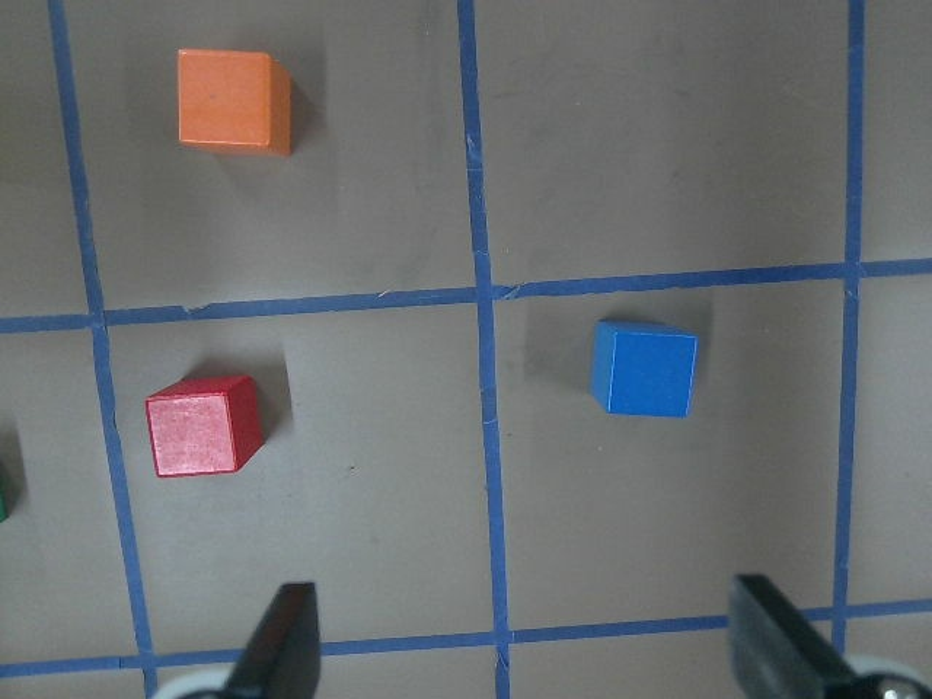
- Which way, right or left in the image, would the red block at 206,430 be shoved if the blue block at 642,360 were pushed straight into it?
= left
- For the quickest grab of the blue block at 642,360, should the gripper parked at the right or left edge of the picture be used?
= right
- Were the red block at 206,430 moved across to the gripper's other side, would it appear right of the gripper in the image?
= yes
